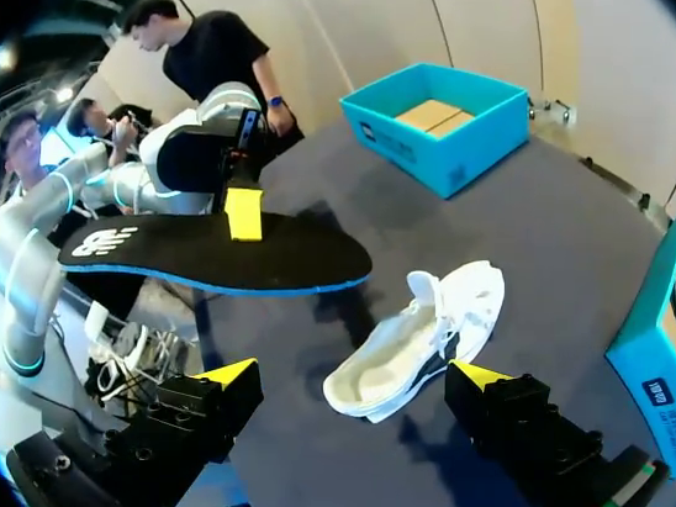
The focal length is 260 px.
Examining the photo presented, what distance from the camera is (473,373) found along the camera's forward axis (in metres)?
0.084

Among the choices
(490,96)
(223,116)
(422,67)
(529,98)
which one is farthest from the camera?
(529,98)

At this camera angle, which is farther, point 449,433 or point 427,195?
point 427,195

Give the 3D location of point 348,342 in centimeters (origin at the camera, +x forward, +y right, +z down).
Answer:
(40.5, 1.6, 14.4)

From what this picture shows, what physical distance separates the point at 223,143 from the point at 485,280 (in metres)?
0.347

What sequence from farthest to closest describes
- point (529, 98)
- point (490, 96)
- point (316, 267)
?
point (529, 98) > point (490, 96) > point (316, 267)

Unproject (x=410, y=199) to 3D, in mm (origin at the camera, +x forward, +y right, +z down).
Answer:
(511, 147, -113)

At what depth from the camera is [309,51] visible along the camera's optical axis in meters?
1.341

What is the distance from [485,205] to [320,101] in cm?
162.0

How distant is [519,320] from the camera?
0.996ft

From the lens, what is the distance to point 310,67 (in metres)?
1.431

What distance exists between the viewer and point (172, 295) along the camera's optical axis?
0.994 meters

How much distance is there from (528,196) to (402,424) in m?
0.462

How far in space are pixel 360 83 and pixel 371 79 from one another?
87 mm

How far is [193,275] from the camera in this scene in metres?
0.130

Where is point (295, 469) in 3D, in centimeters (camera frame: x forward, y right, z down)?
(31.3, -7.7, 35.0)

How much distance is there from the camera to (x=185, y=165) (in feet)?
0.700

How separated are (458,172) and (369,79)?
1.599 meters

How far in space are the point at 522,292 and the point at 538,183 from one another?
254 mm

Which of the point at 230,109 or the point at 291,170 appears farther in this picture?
the point at 291,170

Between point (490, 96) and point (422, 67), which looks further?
point (422, 67)

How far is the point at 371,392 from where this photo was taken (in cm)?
31.6

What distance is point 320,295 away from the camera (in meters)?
0.478
